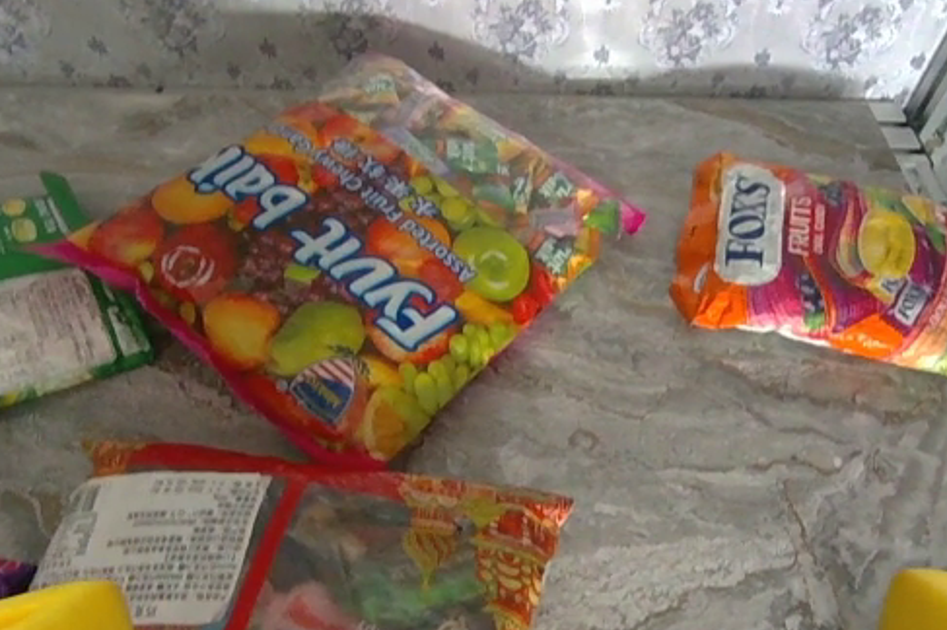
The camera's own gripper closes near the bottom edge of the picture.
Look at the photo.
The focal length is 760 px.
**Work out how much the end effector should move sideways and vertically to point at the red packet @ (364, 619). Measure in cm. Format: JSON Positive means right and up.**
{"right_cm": -4.9, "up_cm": -13.8}

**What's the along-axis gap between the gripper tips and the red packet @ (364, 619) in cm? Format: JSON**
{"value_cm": 13.0}

